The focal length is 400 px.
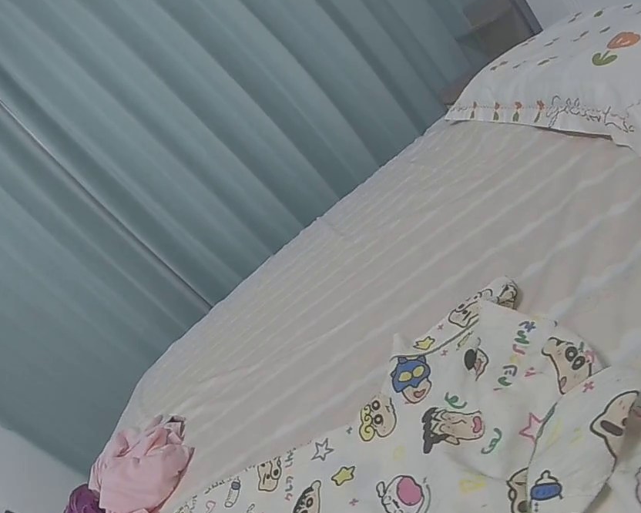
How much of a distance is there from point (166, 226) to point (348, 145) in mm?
799

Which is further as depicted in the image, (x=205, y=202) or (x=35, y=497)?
(x=35, y=497)

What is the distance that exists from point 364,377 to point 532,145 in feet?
1.548

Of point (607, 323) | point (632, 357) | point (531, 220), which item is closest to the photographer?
point (632, 357)

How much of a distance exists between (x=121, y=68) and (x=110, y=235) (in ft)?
2.201

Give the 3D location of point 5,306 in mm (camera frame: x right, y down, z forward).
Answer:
(-1594, 146, 1756)

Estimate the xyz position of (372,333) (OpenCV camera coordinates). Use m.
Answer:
(0.066, 0.096, 0.498)

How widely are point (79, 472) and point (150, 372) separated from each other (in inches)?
54.07

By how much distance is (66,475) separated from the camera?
2080mm

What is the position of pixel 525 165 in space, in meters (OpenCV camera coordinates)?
(0.302, -0.150, 0.569)

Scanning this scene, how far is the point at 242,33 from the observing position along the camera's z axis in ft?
4.753

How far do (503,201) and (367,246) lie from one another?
0.303 meters

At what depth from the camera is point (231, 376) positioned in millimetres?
763

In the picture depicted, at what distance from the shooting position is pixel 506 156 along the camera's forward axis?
64.6 cm

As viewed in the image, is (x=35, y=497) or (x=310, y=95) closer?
(x=310, y=95)

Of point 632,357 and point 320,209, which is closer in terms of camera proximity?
point 632,357

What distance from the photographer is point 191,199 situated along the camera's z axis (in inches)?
64.27

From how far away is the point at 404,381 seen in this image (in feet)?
1.118

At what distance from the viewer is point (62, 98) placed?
1.496 meters

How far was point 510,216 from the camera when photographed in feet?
1.590

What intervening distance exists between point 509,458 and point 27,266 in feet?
6.937

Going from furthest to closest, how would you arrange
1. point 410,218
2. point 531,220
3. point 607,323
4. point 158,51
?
point 158,51, point 410,218, point 531,220, point 607,323

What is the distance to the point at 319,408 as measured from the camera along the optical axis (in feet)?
1.457
